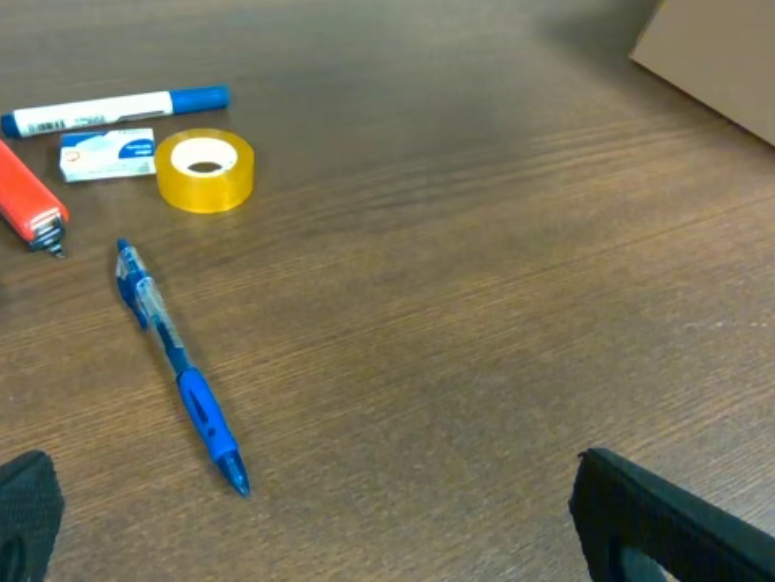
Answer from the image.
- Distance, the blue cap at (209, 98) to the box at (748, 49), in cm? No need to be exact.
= 40
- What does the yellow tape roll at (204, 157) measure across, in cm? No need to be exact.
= 5
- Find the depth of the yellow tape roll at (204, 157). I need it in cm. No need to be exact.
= 31
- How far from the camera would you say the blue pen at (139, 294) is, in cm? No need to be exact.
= 25
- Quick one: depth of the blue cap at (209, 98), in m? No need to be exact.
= 0.35
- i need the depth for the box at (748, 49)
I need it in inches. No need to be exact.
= 15
